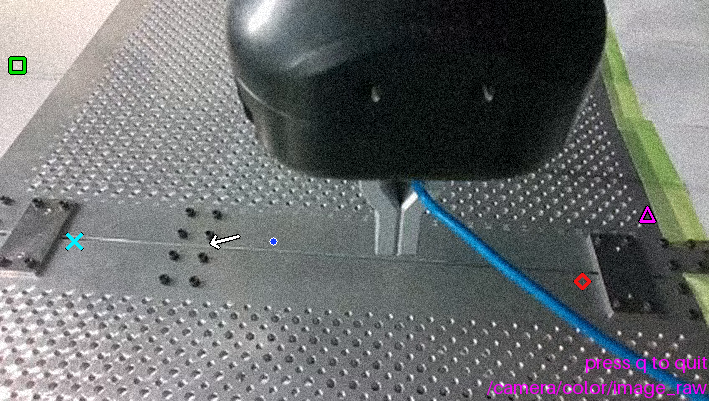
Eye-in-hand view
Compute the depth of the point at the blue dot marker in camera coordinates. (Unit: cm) 55.2
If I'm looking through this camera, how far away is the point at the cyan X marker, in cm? 54.6
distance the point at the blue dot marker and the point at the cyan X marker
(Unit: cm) 21.1
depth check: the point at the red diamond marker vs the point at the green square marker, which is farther point at the green square marker
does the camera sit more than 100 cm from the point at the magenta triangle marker No.
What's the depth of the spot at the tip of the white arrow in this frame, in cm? 54.9
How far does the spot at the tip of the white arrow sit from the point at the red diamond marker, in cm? 39.4
